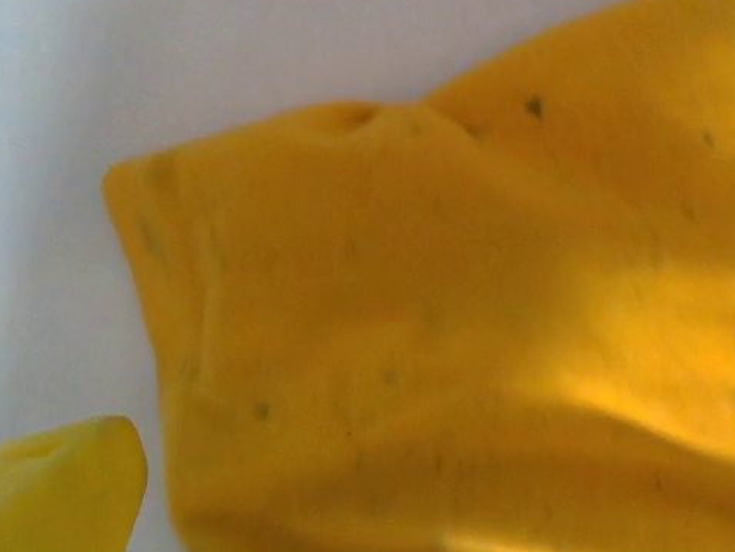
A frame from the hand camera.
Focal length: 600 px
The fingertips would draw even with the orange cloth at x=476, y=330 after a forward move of 4.4 centimetres.
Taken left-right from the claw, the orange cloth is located 0.9 centimetres to the right.
